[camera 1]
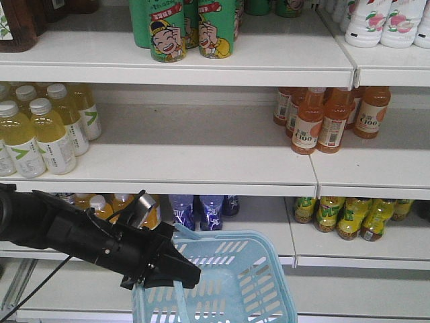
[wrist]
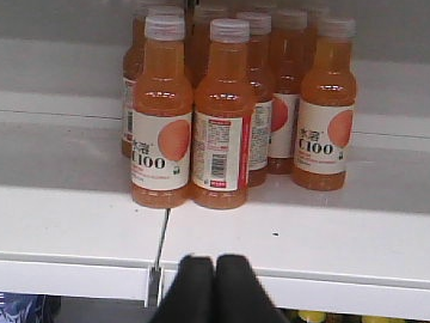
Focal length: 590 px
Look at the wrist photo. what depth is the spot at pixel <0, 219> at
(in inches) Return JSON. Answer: {"estimate_in": 23.1}
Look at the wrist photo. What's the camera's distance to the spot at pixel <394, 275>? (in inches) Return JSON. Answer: {"estimate_in": 21.3}
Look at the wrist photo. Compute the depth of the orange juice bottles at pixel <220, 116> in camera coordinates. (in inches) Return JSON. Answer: {"estimate_in": 23.4}
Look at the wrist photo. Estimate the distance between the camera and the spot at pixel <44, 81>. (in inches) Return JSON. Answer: {"estimate_in": 32.4}
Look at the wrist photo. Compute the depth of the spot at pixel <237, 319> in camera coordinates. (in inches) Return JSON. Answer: {"estimate_in": 3.6}
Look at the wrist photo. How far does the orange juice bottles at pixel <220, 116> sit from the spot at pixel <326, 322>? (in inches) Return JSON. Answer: {"estimate_in": 10.1}
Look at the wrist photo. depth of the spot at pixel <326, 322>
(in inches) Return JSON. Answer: {"estimate_in": 25.7}
